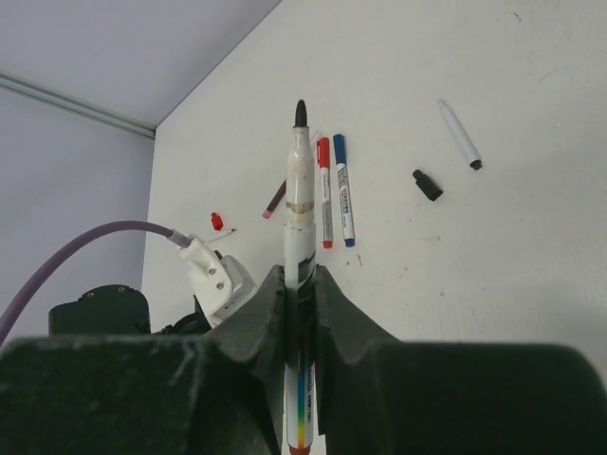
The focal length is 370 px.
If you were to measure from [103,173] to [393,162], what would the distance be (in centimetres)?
78.3

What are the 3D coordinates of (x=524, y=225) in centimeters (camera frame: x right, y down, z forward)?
(17.1, -0.4, 28.6)

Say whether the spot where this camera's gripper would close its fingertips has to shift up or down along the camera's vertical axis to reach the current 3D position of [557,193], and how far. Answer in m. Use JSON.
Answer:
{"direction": "up", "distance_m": 0.045}

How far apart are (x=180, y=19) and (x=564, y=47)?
63.0 centimetres

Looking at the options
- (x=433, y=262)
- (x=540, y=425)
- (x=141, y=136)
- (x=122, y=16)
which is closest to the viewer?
(x=540, y=425)

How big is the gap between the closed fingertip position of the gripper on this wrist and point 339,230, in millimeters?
280

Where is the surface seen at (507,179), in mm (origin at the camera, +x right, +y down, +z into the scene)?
(167, -41, 301)

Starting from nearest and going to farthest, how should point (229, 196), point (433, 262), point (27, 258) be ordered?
point (433, 262), point (229, 196), point (27, 258)

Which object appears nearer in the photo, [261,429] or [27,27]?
[261,429]

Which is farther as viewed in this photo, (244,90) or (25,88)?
(25,88)

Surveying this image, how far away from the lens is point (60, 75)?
0.796m

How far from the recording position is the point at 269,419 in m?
0.070

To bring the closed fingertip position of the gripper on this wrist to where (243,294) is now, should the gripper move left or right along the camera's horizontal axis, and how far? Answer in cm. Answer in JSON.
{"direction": "left", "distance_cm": 5.2}

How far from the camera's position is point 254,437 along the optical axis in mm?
68

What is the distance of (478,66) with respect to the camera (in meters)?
0.338

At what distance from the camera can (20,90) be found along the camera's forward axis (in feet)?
2.644

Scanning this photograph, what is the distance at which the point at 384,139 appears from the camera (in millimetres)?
402

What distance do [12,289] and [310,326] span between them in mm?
842

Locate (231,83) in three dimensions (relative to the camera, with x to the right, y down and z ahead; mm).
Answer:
(-138, -275, 692)

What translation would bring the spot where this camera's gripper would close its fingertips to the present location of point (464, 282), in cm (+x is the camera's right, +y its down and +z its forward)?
(13.6, 2.7, 16.2)

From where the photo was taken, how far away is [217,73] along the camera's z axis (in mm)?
748

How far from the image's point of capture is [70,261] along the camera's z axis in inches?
31.71

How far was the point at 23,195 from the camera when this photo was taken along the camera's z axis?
2.532 ft

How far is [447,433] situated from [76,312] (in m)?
0.308

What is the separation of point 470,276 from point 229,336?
10.98 inches

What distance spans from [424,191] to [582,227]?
4.95 inches
